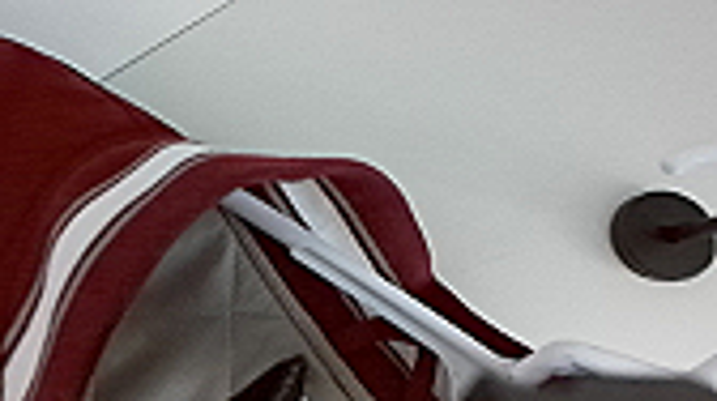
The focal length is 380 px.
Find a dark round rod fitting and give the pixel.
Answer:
[663, 236]

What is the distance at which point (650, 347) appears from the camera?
18.6cm

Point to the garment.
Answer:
(74,159)
